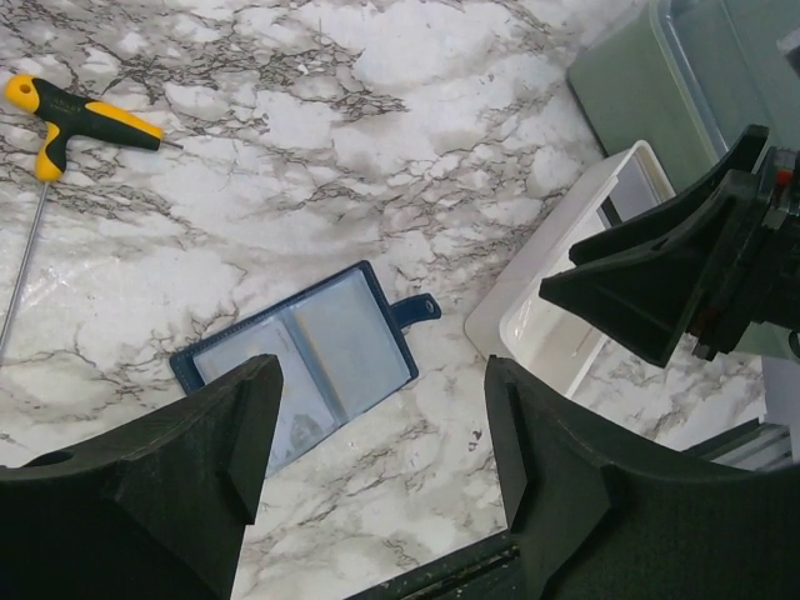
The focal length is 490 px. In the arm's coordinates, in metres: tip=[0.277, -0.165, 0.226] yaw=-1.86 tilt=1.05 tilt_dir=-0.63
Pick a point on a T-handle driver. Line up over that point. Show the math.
T-handle driver: pixel (63, 119)
Going straight down, the gripper lands at: (235, 357)
Error right in the image ≈ -0.102 m
Error up in the image ≈ 0.137 m
Image right, in the arm's axes = (cos(yaw), sin(yaw)) = (cos(-1.86), sin(-1.86)) = (-0.285, -0.958)
Image up, in the arm's axes = (-sin(yaw), cos(yaw)) = (0.958, -0.285)
Move = error right · image right + error up · image up = -0.102 · (-0.285, -0.958) + 0.137 · (0.958, -0.285) = (0.160, 0.059) m
Target = tip + move = (0.277, -0.165) + (0.160, 0.059) = (0.437, -0.106) m
Length of the move = √(0.160² + 0.059²) = 0.171 m
Lined up before moving (within 0.02 m)? 0.171 ≥ 0.02, so no
